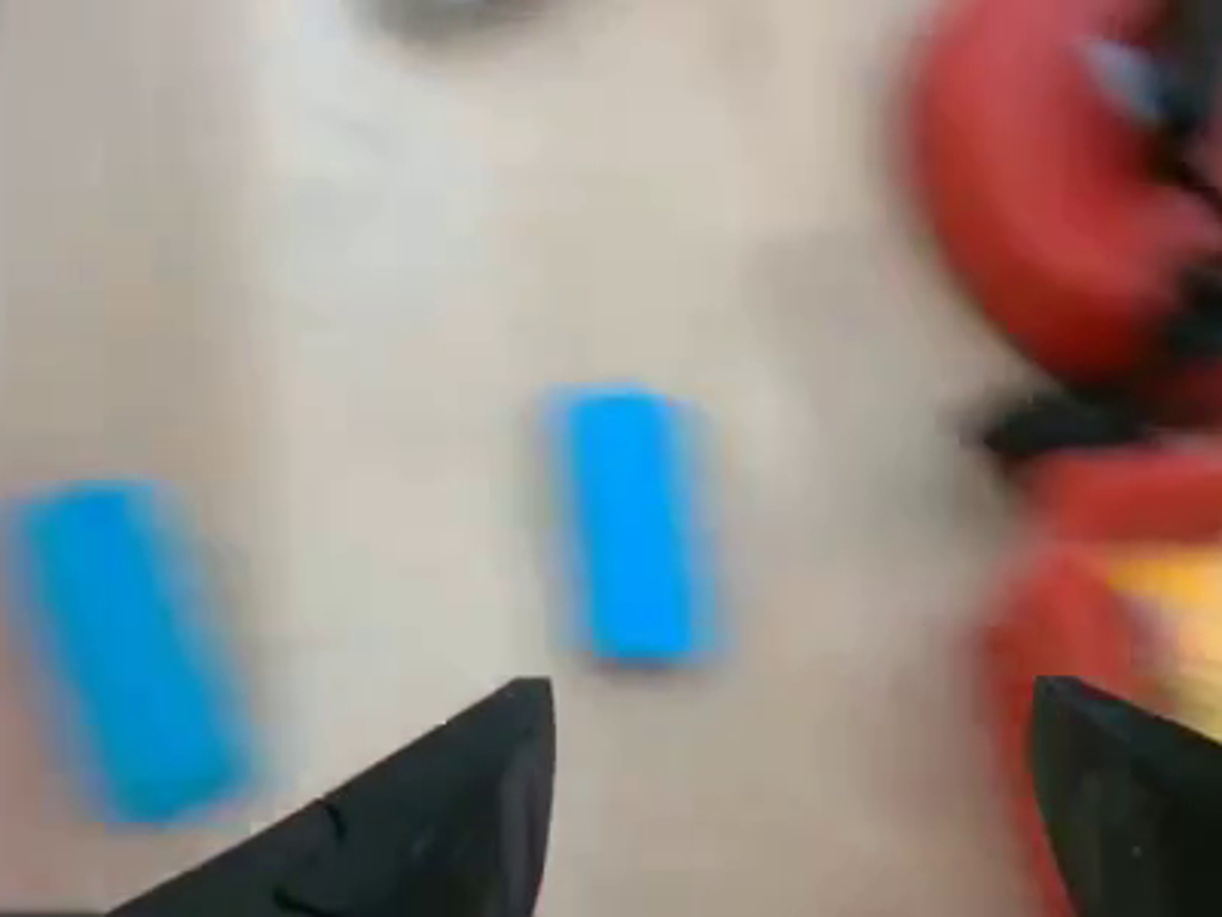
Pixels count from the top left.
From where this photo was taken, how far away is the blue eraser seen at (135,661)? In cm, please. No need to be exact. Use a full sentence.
Relative to the camera, the blue eraser seen at (135,661) sits at a depth of 16 centimetres.

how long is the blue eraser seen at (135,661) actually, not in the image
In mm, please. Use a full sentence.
The maximum extent of the blue eraser seen at (135,661) is roughly 58 millimetres.

